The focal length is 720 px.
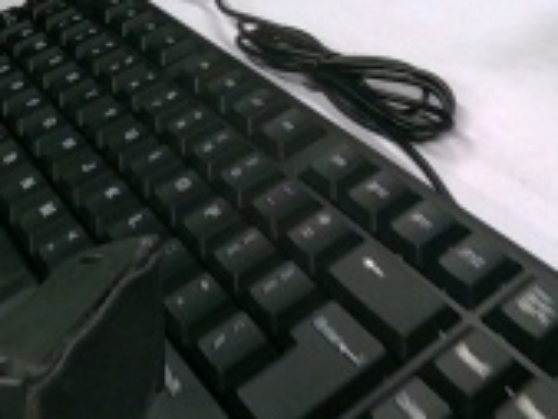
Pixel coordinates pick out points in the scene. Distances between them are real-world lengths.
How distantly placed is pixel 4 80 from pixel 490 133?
19.7 centimetres

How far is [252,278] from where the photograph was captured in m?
0.197

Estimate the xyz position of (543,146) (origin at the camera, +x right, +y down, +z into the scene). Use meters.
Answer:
(0.091, -0.021, 0.239)

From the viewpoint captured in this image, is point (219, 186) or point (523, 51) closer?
point (219, 186)

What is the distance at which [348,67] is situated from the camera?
0.920ft

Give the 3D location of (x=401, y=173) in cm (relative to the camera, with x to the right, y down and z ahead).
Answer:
(3.7, -1.1, 21.4)

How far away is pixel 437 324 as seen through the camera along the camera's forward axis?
0.561ft

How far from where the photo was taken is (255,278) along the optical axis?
7.77 inches

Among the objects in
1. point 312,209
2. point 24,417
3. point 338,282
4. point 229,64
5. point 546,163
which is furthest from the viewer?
point 229,64

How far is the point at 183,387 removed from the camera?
17.5 cm

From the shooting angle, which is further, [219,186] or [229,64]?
[229,64]

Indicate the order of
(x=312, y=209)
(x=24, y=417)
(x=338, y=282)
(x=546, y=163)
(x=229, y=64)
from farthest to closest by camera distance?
(x=229, y=64) → (x=546, y=163) → (x=312, y=209) → (x=338, y=282) → (x=24, y=417)

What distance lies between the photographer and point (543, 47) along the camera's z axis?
28.3 centimetres

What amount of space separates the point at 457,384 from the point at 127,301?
0.097 m

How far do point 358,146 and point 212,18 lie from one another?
0.524ft

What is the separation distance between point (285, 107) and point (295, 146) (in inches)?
0.89

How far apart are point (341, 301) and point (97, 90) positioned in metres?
0.149

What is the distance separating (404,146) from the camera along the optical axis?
0.244 meters

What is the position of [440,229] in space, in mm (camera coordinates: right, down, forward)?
(44, 5, 190)

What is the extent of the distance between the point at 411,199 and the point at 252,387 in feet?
0.233

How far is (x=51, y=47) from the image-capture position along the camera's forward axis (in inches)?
12.57

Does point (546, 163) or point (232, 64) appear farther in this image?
point (232, 64)

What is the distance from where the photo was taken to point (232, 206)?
22.4 cm
